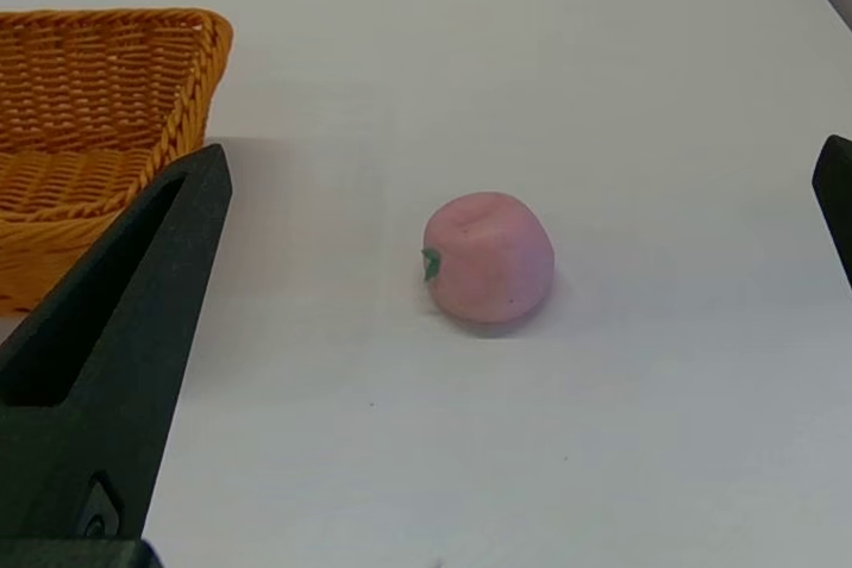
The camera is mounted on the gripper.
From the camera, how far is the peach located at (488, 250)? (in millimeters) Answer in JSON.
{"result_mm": 326}

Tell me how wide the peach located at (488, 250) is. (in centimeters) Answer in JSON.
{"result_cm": 5.7}

